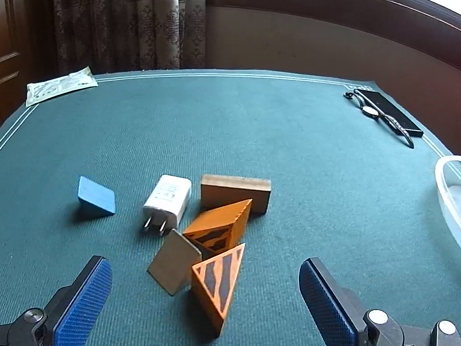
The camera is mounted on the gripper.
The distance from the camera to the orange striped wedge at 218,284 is 15.4 centimetres.
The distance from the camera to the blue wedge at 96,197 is 22.8 centimetres.
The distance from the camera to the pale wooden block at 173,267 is 18.2 centimetres.
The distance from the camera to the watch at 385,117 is 38.2 centimetres.
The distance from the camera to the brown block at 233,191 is 22.7 centimetres.
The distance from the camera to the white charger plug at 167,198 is 21.9 centimetres.
